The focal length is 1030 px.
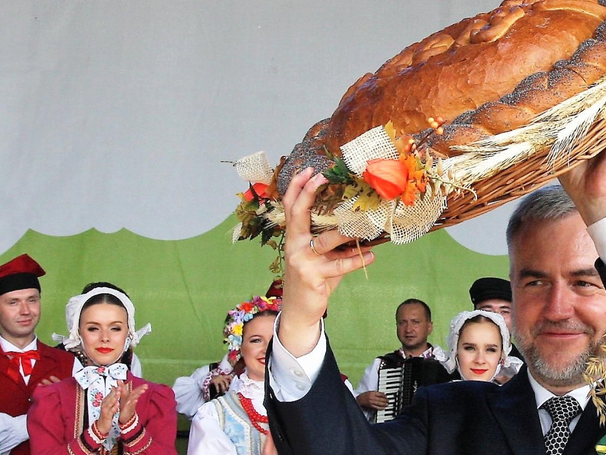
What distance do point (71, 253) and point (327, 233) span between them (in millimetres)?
5112

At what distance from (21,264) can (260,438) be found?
180cm

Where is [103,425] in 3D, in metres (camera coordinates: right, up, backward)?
(-0.79, -0.78, -4.09)

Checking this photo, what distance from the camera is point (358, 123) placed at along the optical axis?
145 cm

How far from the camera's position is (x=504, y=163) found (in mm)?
1305

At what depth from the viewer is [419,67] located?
4.80ft

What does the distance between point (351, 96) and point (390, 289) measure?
4.94 m

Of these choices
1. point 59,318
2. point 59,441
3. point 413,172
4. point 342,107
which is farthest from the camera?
point 59,318

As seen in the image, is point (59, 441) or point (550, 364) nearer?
point (550, 364)

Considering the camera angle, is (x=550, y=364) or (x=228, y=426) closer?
(x=550, y=364)

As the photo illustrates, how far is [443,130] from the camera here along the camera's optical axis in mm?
1353

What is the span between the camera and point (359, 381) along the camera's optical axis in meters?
6.22

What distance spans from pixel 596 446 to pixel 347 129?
62cm

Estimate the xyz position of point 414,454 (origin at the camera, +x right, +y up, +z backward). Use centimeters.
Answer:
(18, -37, -168)

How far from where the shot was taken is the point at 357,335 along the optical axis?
21.1 ft

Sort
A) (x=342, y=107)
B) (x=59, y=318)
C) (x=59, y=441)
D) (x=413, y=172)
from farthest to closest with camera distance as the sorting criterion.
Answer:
(x=59, y=318)
(x=59, y=441)
(x=342, y=107)
(x=413, y=172)

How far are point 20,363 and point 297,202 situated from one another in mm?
3949

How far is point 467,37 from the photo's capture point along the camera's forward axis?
1.48m

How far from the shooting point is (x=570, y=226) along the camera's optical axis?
63.7 inches

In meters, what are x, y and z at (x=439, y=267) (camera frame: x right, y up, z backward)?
(0.86, -0.26, -6.46)

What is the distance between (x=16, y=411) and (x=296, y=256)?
3.88 meters

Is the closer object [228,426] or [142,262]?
[228,426]

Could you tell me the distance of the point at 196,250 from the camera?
6.40 metres
